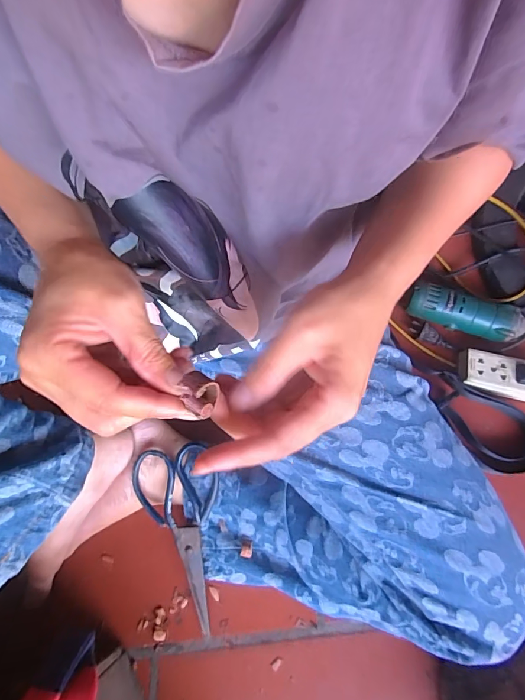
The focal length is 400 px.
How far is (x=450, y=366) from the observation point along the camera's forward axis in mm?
578

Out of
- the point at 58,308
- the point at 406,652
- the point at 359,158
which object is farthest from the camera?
the point at 406,652

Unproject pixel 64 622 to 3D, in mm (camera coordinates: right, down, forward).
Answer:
(-219, 301, 438)

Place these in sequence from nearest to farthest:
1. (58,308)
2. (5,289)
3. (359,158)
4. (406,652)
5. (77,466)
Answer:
(58,308)
(359,158)
(5,289)
(77,466)
(406,652)

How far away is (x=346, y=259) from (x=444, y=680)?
1.442 ft

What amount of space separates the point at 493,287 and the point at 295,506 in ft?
1.414

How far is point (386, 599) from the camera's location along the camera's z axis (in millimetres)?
360

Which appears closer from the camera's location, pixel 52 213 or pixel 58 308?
pixel 58 308

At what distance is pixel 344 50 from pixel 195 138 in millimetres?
92

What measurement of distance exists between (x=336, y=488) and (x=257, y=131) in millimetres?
294

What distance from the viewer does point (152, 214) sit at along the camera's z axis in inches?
8.85

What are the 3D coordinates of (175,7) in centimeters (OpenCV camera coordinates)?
(-4.1, -16.0, 18.6)

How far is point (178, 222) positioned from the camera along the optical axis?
23.4cm

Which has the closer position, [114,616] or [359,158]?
[359,158]

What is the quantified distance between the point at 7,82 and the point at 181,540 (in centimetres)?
43.1

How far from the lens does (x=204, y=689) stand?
1.410 ft

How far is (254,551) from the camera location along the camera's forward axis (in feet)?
1.470

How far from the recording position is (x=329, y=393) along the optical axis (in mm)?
207

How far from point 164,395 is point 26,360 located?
0.214 ft

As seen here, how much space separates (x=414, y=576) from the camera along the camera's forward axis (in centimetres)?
34.1

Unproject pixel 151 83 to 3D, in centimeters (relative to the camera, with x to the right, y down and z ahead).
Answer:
(-6.0, -14.3, 21.3)

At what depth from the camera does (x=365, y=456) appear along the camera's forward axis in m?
0.352
